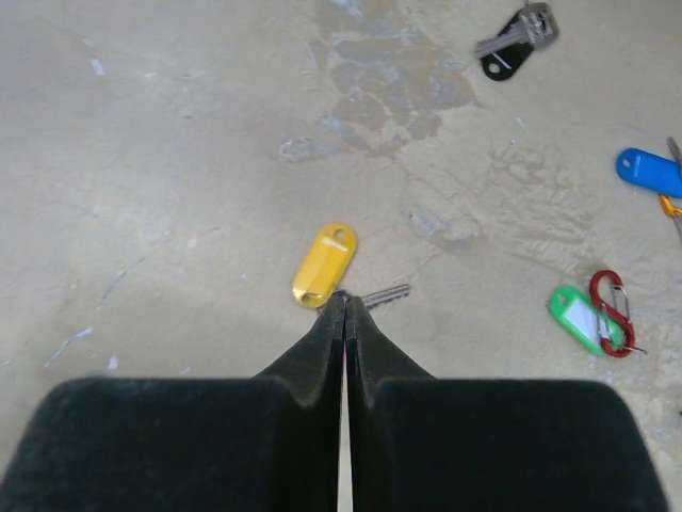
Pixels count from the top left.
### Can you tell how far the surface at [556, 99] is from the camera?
244 millimeters

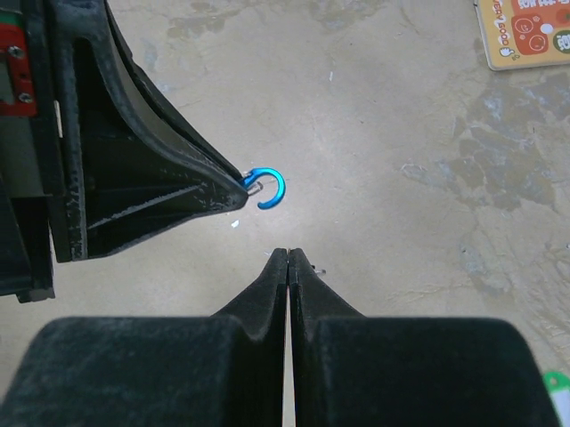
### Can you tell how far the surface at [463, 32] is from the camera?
308 millimeters

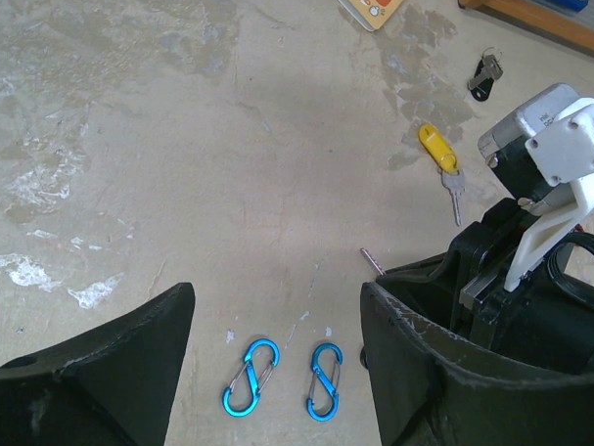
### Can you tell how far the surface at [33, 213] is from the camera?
223 millimeters

